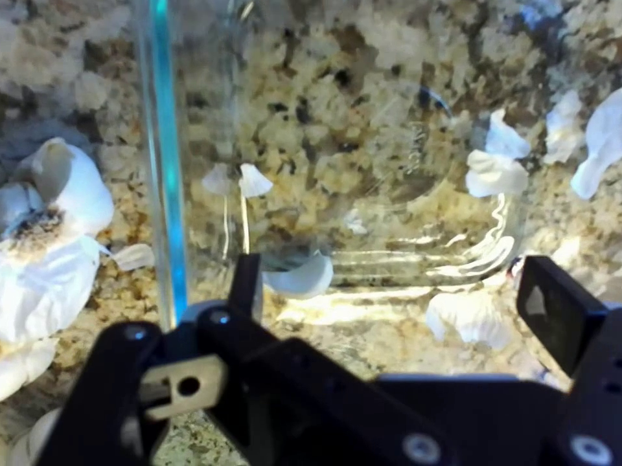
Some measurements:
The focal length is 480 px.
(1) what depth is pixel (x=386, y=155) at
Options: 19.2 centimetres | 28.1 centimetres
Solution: 19.2 centimetres
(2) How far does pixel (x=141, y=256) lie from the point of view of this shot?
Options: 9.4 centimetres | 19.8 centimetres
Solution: 19.8 centimetres
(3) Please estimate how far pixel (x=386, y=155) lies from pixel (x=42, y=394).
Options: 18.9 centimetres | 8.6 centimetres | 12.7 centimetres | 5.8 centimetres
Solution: 18.9 centimetres
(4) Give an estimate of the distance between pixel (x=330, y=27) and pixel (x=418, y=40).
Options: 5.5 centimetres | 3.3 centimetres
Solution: 3.3 centimetres
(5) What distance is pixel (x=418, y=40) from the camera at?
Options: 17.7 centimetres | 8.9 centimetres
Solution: 17.7 centimetres
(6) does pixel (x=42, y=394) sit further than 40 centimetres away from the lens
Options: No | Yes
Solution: No
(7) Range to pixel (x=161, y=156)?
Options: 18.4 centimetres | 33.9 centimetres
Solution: 18.4 centimetres
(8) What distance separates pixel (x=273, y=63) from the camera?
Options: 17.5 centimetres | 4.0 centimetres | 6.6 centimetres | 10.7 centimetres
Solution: 17.5 centimetres
